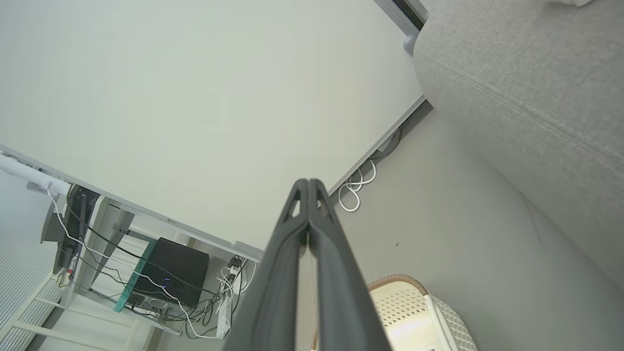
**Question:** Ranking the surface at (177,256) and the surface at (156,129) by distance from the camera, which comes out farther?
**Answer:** The surface at (177,256).

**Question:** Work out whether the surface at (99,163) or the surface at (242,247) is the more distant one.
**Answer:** The surface at (242,247).

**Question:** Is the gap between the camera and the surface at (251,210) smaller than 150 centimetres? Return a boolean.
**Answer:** True

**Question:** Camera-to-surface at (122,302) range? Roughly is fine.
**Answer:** 141 centimetres.

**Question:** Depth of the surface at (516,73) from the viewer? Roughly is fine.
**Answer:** 20 centimetres.

